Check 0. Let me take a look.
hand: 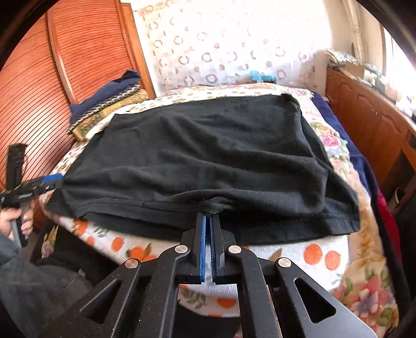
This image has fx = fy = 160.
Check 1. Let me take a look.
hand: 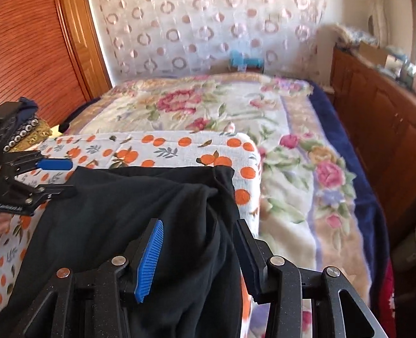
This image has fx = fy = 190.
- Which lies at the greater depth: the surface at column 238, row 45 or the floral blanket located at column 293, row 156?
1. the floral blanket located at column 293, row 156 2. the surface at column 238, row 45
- 2
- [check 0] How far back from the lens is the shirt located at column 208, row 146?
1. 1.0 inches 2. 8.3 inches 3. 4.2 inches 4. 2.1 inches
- 2
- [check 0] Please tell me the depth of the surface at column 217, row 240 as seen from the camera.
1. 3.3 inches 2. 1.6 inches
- 1
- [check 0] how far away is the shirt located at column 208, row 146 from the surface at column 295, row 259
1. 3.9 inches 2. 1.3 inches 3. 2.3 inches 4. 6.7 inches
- 4
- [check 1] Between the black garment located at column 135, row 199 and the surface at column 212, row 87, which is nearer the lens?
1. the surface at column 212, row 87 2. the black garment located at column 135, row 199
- 2
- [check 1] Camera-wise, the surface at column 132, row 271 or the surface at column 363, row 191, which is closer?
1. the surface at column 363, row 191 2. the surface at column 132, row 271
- 2
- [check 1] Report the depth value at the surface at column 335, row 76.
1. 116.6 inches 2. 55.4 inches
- 2
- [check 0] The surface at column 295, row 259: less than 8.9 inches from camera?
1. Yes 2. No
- 1
